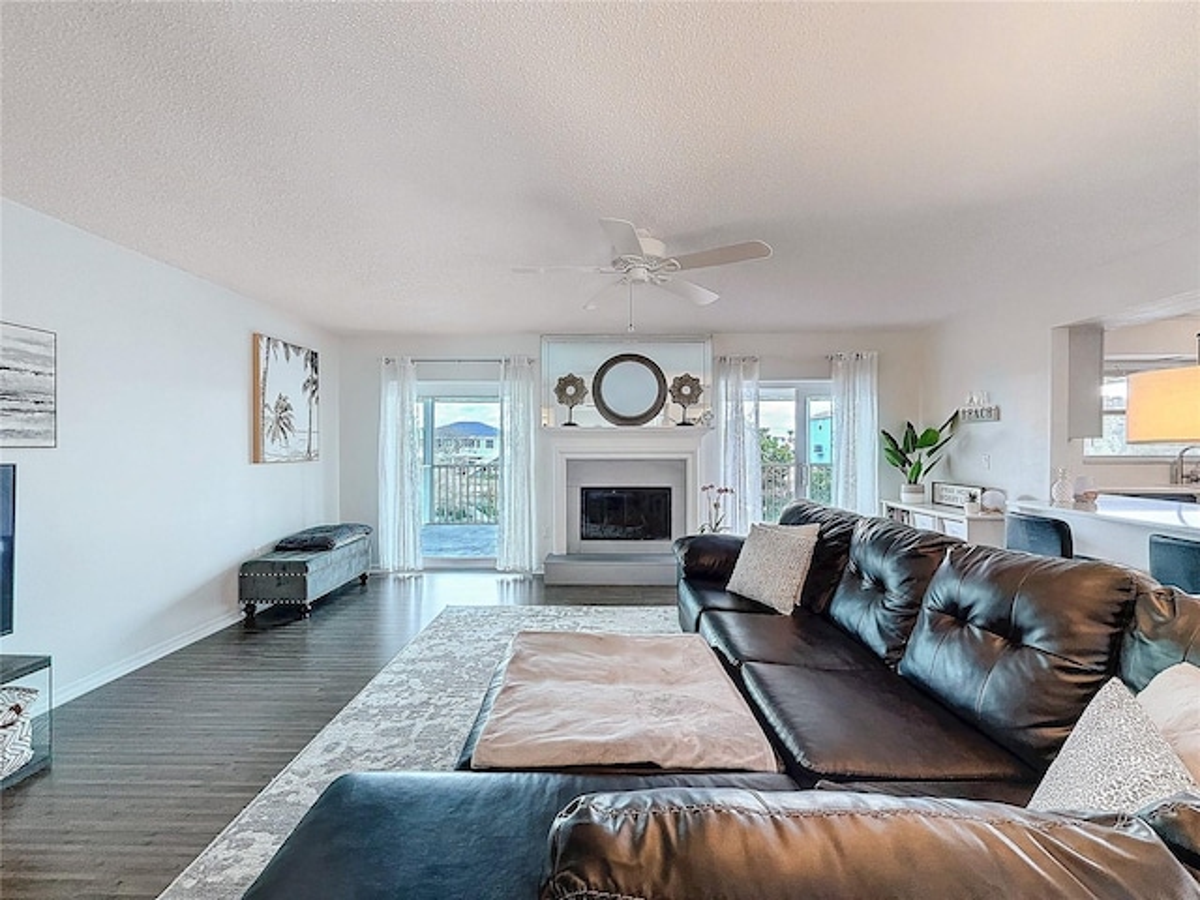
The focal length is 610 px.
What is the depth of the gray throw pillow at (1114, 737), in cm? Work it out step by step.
Opposite edges: (1035, 791), (1199, 791)
Physical span: about 28.7 cm
Apparent span = 1199 - 1035 = 164 px
Distance from the camera = focal length * physical span / apparent span = 610 * 28.7 / 164 = 106.8 cm
